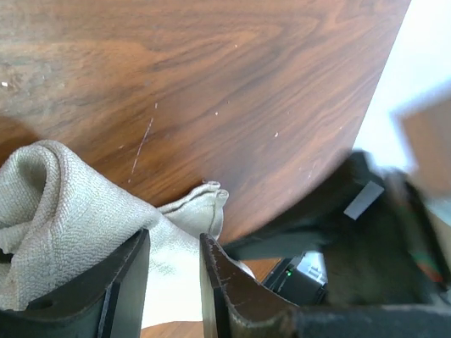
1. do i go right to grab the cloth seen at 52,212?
No
